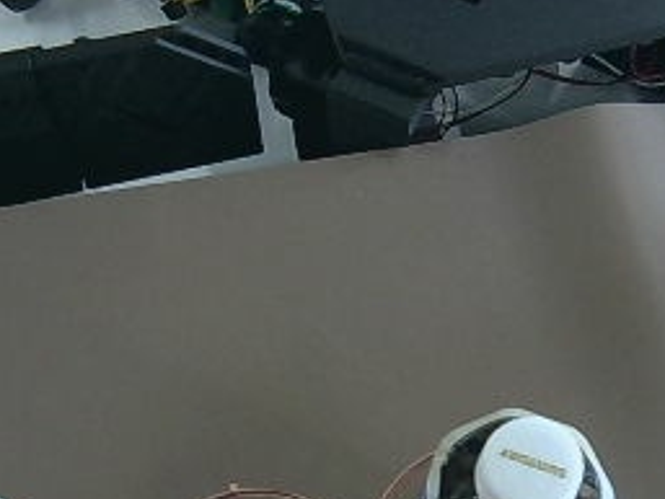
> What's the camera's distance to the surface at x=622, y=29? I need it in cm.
73.4 cm
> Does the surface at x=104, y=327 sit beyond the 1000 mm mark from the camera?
no
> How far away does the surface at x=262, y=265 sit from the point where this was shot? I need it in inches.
24.7 in
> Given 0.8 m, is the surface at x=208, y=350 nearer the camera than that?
yes
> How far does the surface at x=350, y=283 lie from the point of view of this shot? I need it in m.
0.621 m
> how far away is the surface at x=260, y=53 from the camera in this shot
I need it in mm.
757 mm
